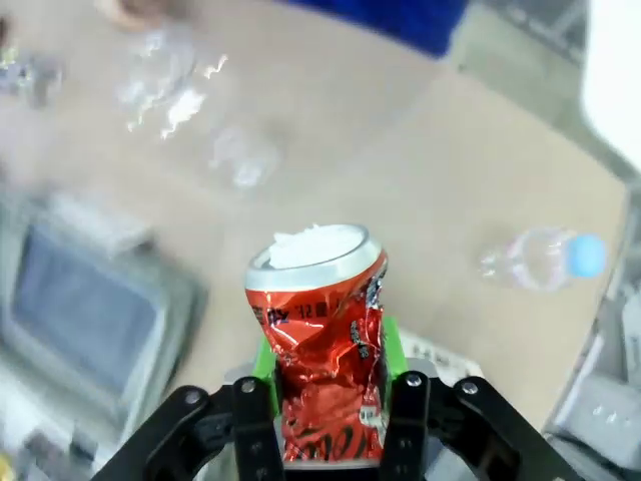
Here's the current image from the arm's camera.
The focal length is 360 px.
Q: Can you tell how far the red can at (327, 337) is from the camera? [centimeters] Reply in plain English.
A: In this image, the depth of the red can at (327, 337) is roughly 11.8 centimeters.
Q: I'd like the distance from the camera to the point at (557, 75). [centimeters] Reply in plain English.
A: From the viewpoint of this photo, the point at (557, 75) is 120.2 centimeters away.
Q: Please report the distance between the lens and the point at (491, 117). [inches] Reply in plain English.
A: The point at (491, 117) is at a depth of 15.0 inches.
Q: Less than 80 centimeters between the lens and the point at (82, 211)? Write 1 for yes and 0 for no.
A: 1
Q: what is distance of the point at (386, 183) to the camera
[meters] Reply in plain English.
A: The range from the camera to the point at (386, 183) is 0.380 meters.
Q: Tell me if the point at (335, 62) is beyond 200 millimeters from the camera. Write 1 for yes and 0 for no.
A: 1
